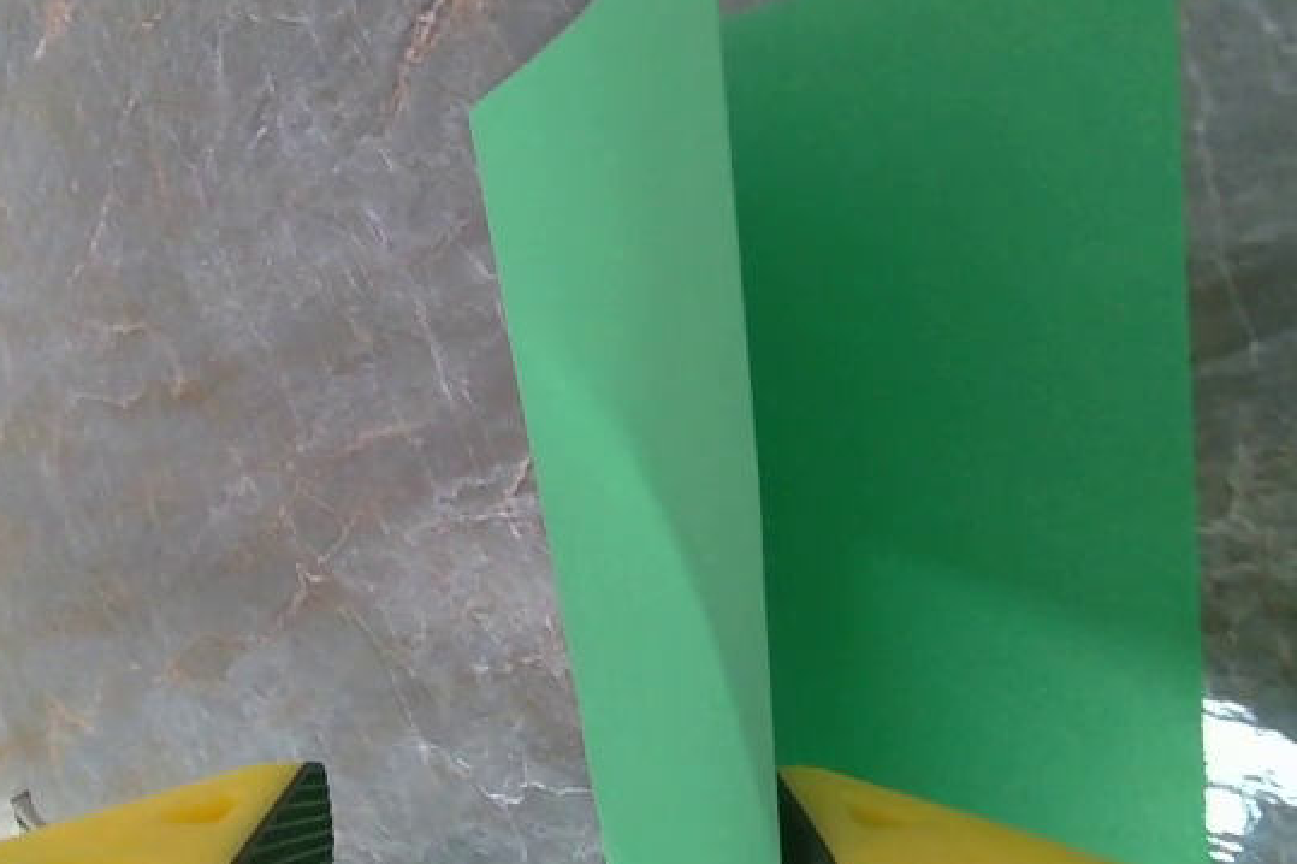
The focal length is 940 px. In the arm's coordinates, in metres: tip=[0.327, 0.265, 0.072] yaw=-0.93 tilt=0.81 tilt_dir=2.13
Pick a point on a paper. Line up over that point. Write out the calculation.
Paper: at (946, 126)
Going straight down, the gripper lands at: (820, 607)
Gap right in the image ≈ 0.006 m
Gap up in the image ≈ 0.062 m
Image right, in the arm's axes = (cos(yaw), sin(yaw)) = (cos(-0.93), sin(-0.93)) = (0.598, -0.802)
Image up, in the arm's axes = (-sin(yaw), cos(yaw)) = (0.802, 0.598)
Move = gap right × image right + gap up × image up = 0.006 × (0.598, -0.802) + 0.062 × (0.802, 0.598) = (0.053, 0.032) m
Goal = tip + move = (0.327, 0.265) + (0.053, 0.032) = (0.380, 0.297) m
Distance to move = √(0.053² + 0.032²) = 0.062 m
Lined up already (within 0.02 m)? 0.062 ≥ 0.02, so no
